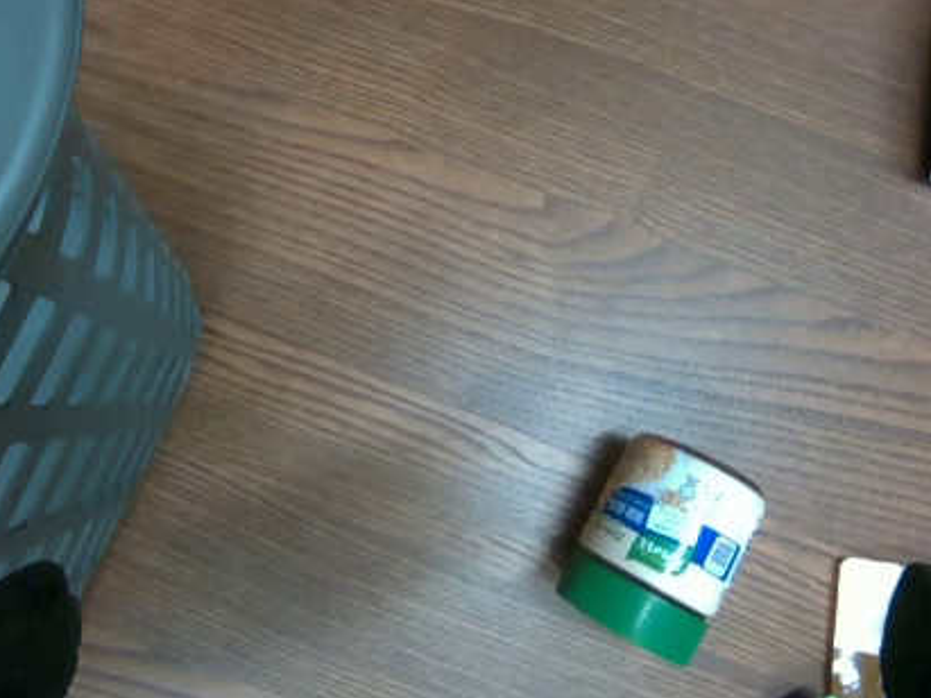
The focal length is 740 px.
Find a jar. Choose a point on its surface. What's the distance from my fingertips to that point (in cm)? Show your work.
Where the fingertips would meet: at (439, 609), depth ≈ 9.5 cm
Jar: at (673, 524), depth ≈ 30.8 cm
Forward = object depth − fingertip depth = 30.8 − 9.5 = 21.3 cm
Right of the fingertips ≈ 9.6 cm
Down from the fingertips ≈ 4.0 cm
Distance = √(forward² + right² + down²) = √(21.3² + 9.6² + 4.0²) = 23.7 cm
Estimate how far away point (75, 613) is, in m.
0.095
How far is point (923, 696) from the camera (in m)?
0.082
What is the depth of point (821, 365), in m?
0.387
